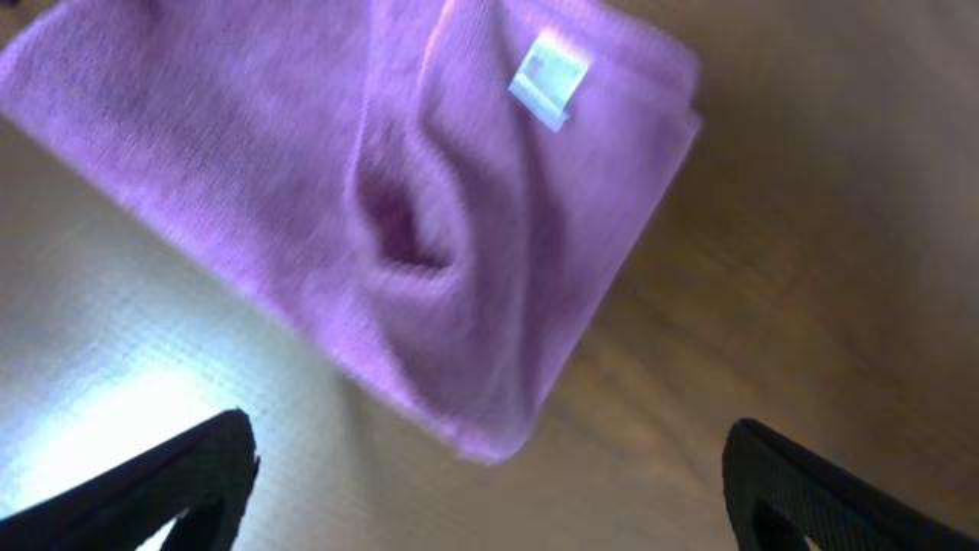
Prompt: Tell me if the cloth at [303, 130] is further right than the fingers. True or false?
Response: false

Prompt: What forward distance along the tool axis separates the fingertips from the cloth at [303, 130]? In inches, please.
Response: 3.9 inches

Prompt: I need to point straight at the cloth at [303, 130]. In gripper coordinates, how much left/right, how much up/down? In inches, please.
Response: 2.4 inches to the left, then 1.8 inches up

